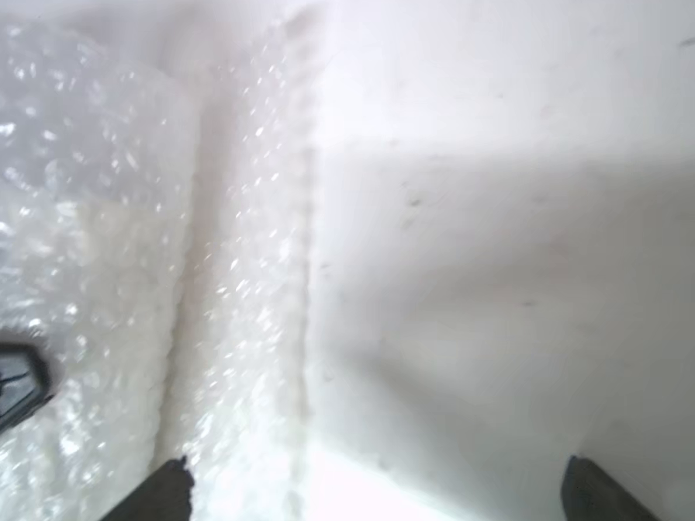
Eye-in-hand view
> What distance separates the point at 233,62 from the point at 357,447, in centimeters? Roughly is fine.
Around 16 centimeters
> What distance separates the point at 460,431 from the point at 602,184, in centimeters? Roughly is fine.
Around 7 centimeters
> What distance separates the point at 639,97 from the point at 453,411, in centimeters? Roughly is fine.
Around 9 centimeters
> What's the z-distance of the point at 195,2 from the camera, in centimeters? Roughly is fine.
Around 20 centimeters
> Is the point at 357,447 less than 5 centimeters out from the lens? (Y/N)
N
